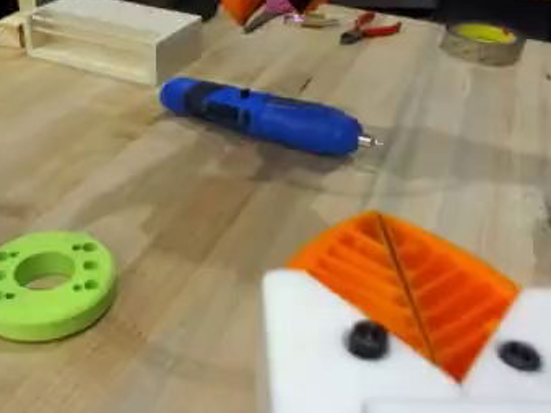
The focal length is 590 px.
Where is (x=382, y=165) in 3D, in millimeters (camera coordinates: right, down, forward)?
(100, -39, 560)

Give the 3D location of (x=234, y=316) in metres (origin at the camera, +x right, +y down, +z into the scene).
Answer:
(-0.027, 0.071, 0.383)

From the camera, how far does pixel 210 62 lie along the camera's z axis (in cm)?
73.3

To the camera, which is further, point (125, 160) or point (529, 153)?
point (529, 153)

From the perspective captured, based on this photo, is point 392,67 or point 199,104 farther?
point 392,67

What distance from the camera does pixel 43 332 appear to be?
0.34 meters

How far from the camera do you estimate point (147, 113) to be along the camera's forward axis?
0.61 meters

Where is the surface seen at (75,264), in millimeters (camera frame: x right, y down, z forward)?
(-130, 37, 379)

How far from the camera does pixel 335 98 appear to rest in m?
0.68

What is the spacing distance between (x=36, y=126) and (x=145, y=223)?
0.642 feet

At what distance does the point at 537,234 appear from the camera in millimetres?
493

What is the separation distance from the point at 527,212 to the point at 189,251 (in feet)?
0.95

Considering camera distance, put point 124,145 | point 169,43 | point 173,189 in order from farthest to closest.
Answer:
1. point 169,43
2. point 124,145
3. point 173,189

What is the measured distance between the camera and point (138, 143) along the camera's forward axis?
55.1 centimetres

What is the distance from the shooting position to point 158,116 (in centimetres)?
60.1

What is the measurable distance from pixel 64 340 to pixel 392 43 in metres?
0.65

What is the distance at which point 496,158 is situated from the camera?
23.22 inches

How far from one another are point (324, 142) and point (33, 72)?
14.20 inches

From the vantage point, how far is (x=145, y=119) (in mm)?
592

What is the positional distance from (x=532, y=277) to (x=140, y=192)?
308mm

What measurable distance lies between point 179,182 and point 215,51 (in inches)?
12.64

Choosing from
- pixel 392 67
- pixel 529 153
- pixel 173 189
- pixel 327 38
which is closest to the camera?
pixel 173 189

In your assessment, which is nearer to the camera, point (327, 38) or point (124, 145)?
point (124, 145)
